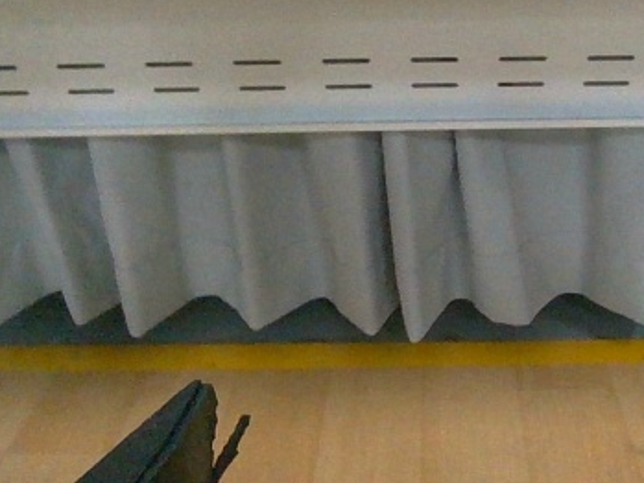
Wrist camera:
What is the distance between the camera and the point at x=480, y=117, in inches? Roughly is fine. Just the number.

30

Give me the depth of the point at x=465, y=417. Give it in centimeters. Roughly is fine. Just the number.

87

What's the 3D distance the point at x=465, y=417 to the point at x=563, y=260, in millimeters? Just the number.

236

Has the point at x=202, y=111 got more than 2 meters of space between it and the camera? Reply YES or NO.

NO.

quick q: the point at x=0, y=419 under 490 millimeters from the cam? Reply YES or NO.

NO.

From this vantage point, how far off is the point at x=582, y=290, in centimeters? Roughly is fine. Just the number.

92

